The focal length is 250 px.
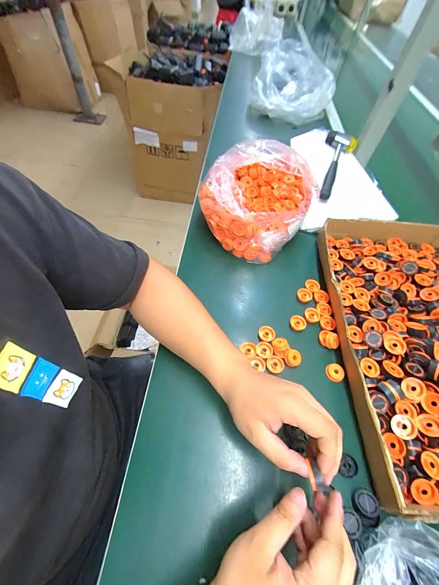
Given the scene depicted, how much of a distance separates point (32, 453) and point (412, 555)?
1.239ft

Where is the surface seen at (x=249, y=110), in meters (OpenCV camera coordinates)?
(0.114, -0.684, 0.928)

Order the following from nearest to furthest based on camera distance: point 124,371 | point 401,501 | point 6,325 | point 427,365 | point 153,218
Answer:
point 6,325 → point 401,501 → point 427,365 → point 124,371 → point 153,218

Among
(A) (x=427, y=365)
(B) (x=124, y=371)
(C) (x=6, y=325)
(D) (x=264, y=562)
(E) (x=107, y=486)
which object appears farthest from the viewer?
(B) (x=124, y=371)

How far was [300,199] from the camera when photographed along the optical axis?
52.6cm

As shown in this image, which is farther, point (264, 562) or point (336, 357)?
point (336, 357)

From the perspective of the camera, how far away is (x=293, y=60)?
3.163 ft

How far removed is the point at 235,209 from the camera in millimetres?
438

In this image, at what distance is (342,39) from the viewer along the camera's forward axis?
5.732 ft

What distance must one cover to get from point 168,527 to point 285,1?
9.753 feet

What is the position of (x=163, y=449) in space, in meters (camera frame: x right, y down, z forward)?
(-0.071, 0.200, 0.315)

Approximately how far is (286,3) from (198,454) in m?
2.86

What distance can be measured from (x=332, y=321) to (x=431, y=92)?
4.570 ft

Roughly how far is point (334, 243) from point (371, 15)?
71.28 inches

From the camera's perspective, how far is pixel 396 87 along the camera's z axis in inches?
20.16

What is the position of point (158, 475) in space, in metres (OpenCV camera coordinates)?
(-0.073, 0.222, 0.301)

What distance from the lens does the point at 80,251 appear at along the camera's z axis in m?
0.27

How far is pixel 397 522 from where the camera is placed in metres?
0.25

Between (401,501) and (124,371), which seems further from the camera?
(124,371)

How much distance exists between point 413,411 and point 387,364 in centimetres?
6.0

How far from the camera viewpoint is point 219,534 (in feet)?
0.90

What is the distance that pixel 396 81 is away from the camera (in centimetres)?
50.1
